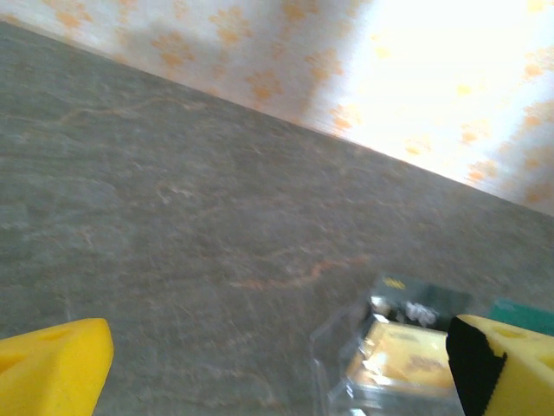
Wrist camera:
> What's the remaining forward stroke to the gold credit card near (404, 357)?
The axial distance from the jaws to the gold credit card near (404, 357) is 10.9cm.
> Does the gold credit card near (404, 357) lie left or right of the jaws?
To reach the gold credit card near (404, 357), the hand has to go right.
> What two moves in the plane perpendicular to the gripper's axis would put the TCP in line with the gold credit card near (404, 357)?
In the tool frame, pointing the fingers straight at the gold credit card near (404, 357) calls for a shift of 9.4cm right and 13.5cm down.
